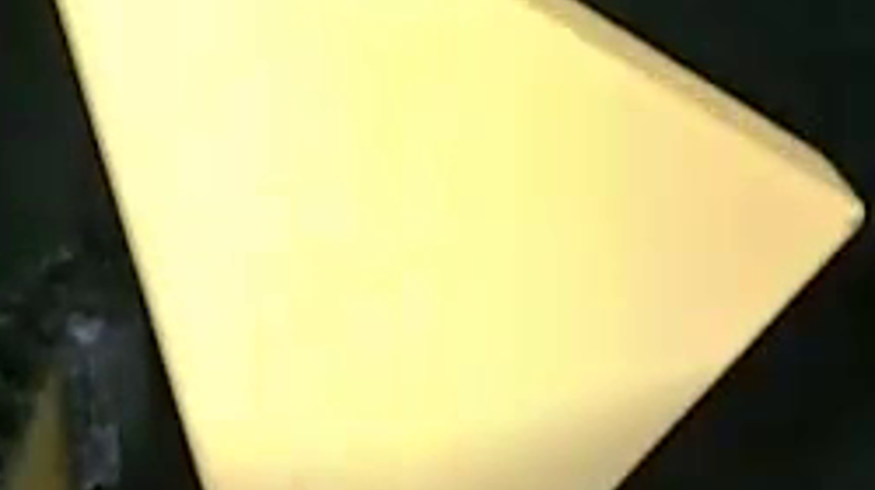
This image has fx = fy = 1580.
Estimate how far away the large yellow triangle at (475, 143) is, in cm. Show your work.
Real size ~ 4.1 cm
Edge pixels: (132, 245), (699, 77)
Apparent size = sqrt((699 - 132)**2 + (245 - 77)**2) = 591 px
Depth = focal length * real size / apparent size = 1580 * 4.1 / 591 = 11.0 cm
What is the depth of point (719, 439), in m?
0.129
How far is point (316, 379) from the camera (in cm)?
11.3
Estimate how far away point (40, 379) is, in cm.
10.6
